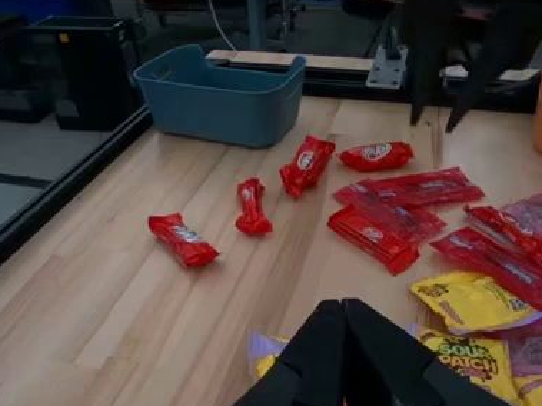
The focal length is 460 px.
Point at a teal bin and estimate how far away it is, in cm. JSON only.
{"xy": [230, 106], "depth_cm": 54.4}
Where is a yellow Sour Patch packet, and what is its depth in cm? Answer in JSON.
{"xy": [476, 356], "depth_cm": 31.1}
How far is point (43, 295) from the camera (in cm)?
39.7
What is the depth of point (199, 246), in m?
0.413
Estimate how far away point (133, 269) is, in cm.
41.8
